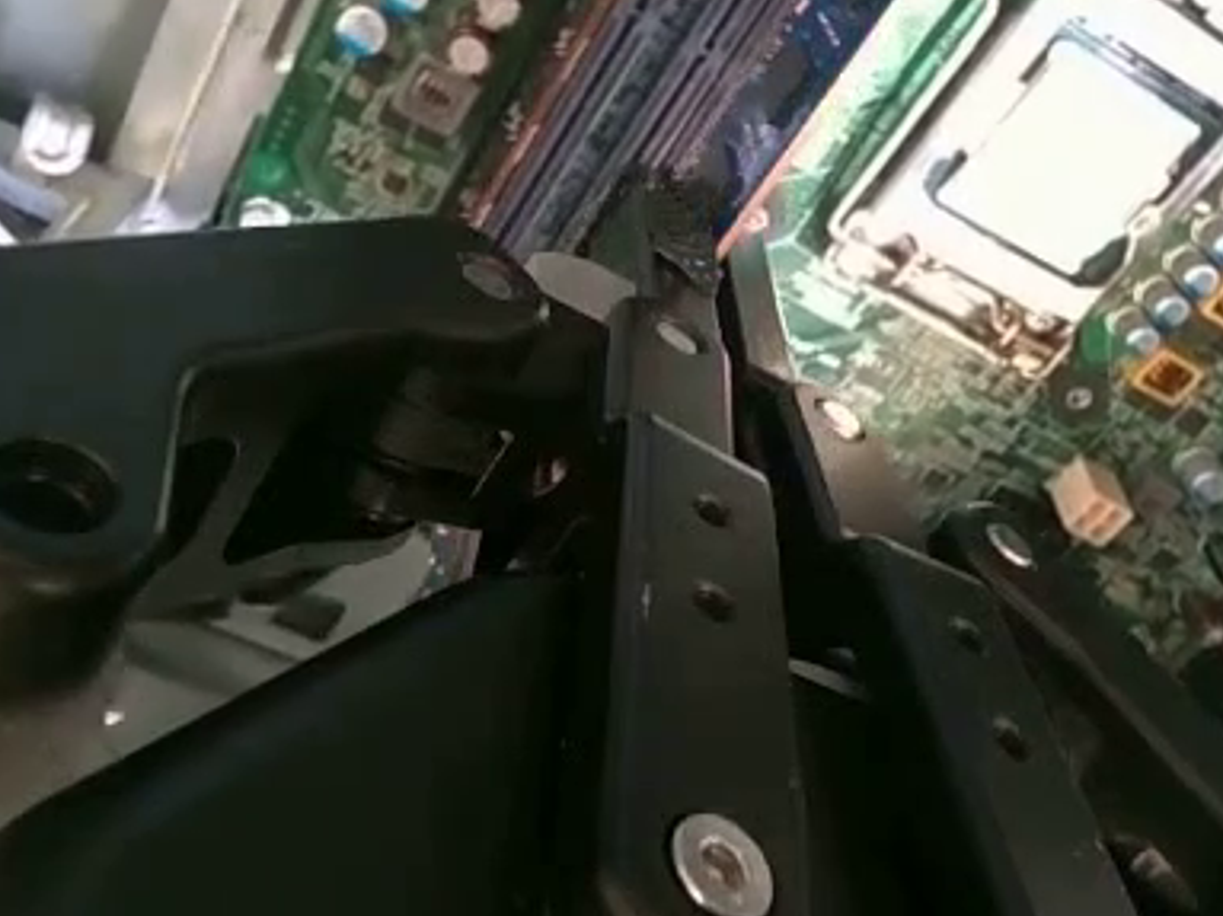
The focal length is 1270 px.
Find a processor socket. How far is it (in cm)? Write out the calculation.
Location: (1077, 122)
Edges: (910, 311), (1181, 10)
Apparent size = √((1181 - 910)² + (311 - 10)²) = 405 px
Real size ≈ 6.7 cm
Distance from the camera = focal length · real size / apparent size = 1270 · 6.7 / 405 = 21.0 cm
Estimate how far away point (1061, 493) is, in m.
0.247
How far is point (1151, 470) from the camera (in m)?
0.250
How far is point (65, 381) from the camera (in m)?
0.076
